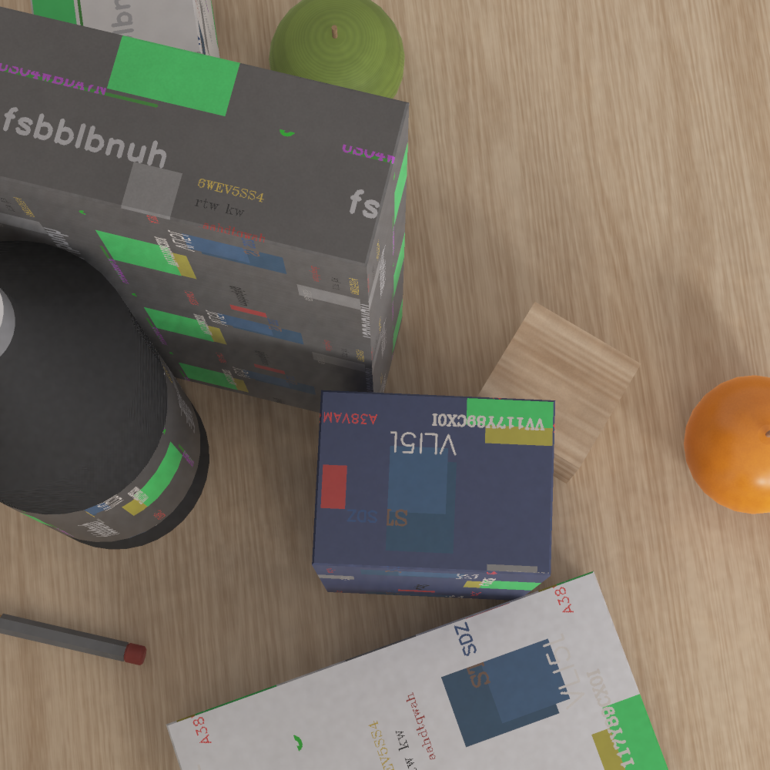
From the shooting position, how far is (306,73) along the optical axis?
0.787 metres

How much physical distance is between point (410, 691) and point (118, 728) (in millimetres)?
143

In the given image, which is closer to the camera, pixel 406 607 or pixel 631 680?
pixel 631 680

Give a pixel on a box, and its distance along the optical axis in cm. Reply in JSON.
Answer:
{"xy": [433, 494], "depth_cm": 64.0}

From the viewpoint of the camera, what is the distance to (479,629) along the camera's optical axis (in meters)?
0.752

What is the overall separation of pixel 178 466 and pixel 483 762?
188 millimetres

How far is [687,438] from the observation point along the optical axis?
77.6cm

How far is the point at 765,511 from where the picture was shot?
77.2 cm

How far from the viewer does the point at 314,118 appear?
1.705ft

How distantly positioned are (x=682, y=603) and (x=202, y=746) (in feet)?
0.770

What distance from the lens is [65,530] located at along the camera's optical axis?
0.715 meters

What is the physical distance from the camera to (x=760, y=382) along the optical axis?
766mm

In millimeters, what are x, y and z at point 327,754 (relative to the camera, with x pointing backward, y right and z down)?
(-743, -25, 163)

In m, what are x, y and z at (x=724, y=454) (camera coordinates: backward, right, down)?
(-0.755, 0.152, 0.031)

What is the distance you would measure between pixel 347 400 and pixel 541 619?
168 mm

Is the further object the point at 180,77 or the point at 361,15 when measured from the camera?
the point at 361,15

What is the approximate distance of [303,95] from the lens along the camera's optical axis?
0.521 m

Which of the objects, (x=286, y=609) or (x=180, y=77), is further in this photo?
(x=286, y=609)
